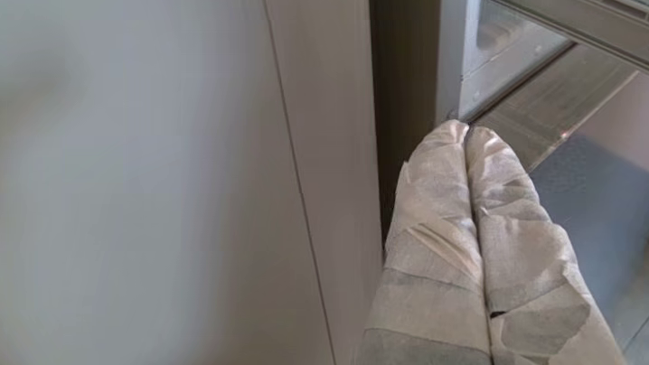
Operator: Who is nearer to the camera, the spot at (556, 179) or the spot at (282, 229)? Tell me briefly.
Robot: Going with the spot at (282, 229).
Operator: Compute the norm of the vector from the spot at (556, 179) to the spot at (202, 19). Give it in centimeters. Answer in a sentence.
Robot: It's about 32 cm.
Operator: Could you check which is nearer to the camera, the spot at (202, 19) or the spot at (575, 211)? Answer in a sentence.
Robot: It's the spot at (202, 19).
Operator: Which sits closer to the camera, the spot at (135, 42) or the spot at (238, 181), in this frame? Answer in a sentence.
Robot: The closer one is the spot at (135, 42).
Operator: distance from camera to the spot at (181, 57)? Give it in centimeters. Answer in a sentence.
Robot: It's about 27 cm away.
